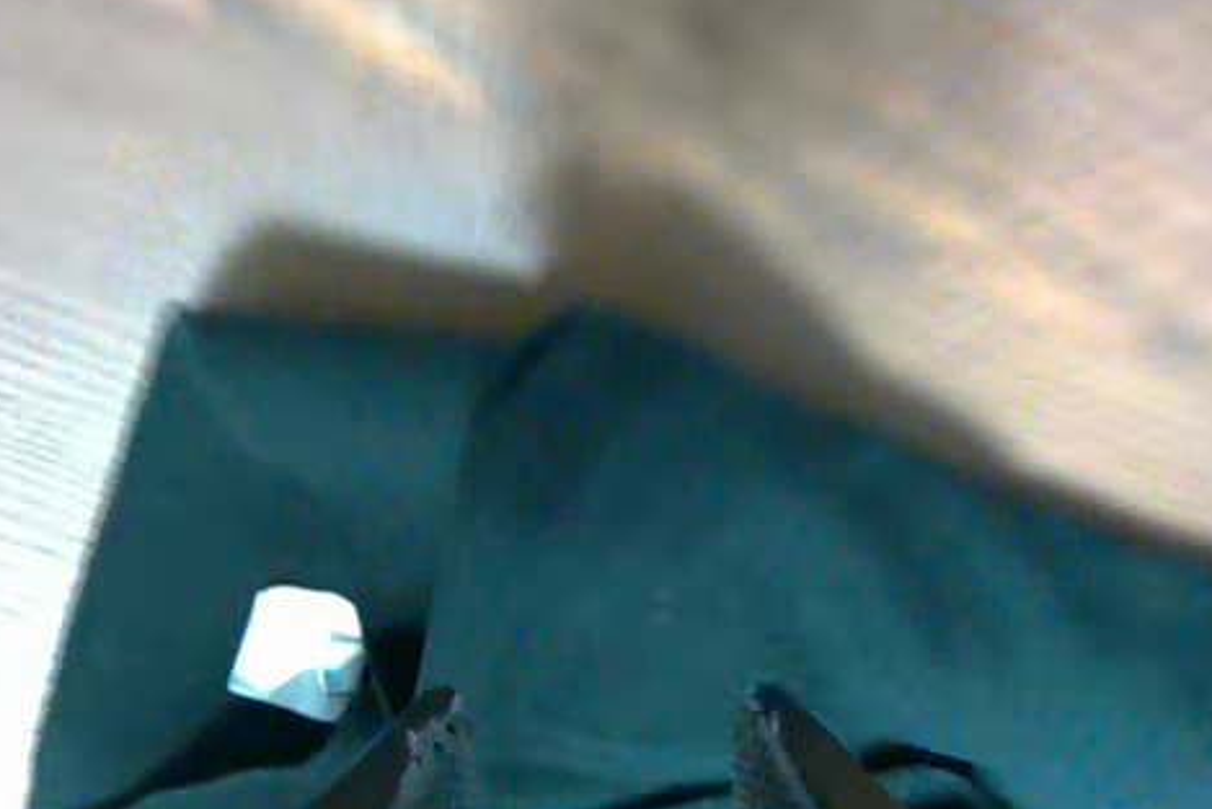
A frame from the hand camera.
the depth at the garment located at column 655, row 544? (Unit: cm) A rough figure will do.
15 cm.
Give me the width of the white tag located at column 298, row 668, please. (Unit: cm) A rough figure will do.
3 cm.
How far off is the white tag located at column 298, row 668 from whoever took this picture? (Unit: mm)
196 mm.
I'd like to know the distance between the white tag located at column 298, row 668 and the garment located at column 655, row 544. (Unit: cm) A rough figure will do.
10 cm.
